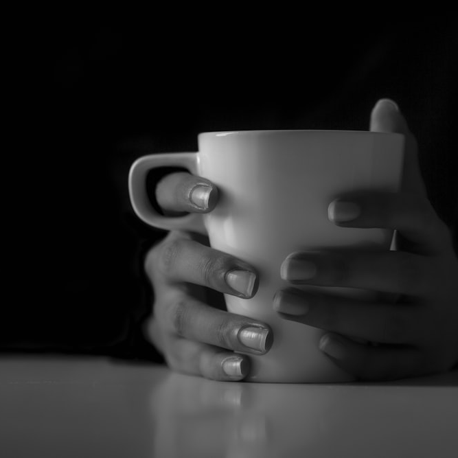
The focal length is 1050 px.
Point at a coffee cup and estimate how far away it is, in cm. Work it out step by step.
Position in the image: (279, 218)
Edge pixels: (270, 130), (295, 381)
Apparent size = sqrt((295 - 270)^2 + (381 - 130)^2) = 252 px
Physical size ≈ 10.5 cm
Depth = focal length * physical size / apparent size = 1050 * 10.5 / 252 = 43.8 cm
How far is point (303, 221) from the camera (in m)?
0.431
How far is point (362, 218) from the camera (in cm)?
42.7
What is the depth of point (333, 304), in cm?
44.6
